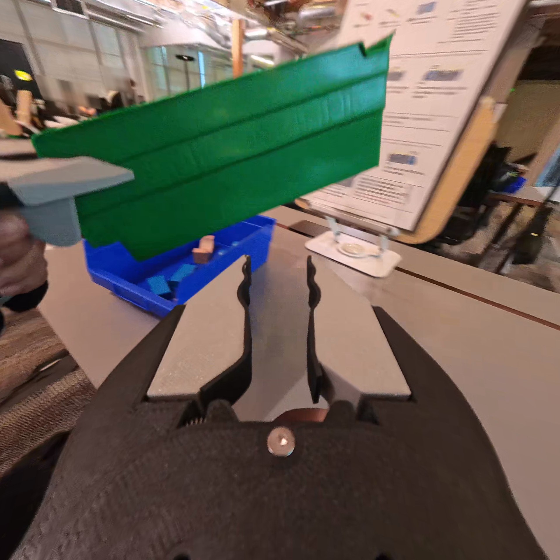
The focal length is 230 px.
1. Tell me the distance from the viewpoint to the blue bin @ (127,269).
About 45 centimeters.
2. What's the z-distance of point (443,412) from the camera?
About 6 centimeters.
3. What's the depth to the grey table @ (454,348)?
About 39 centimeters.
